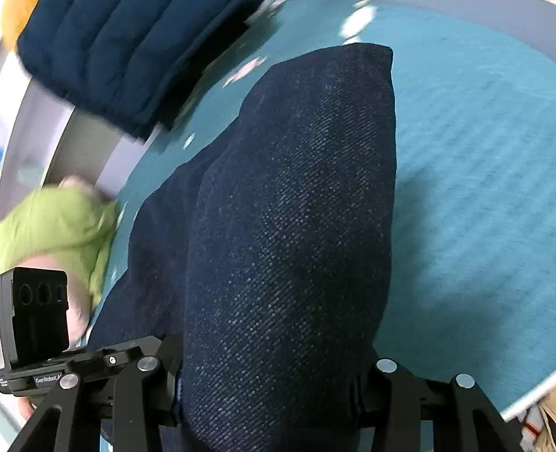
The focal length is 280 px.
Between the surface at (424, 186) and the surface at (464, 96), the distance is 119 mm.
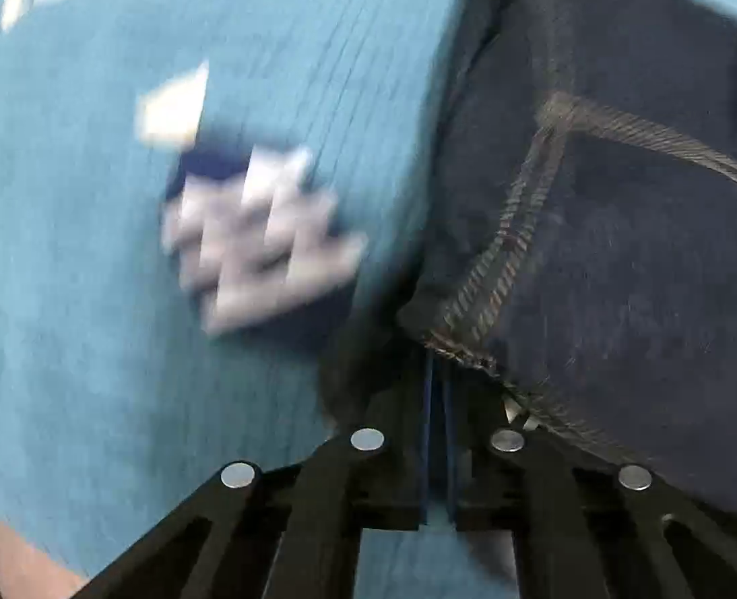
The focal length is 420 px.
Between the surface at (294, 116) and the surface at (444, 79), the distance is 66 mm.
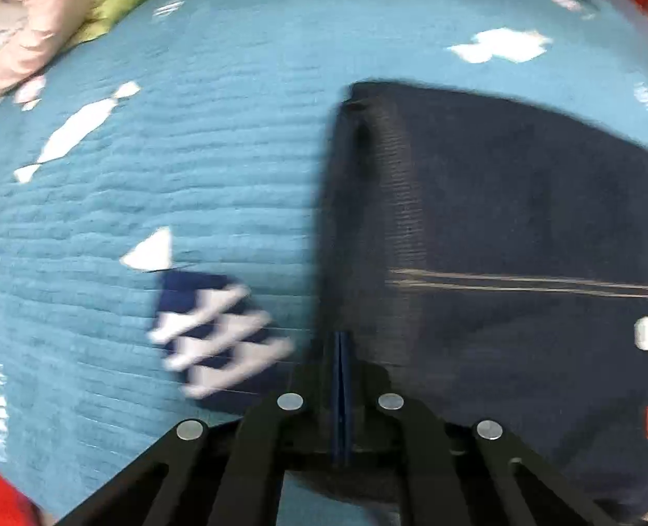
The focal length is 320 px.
Between the surface at (393, 225) and the surface at (468, 244), the distance is 42 mm.
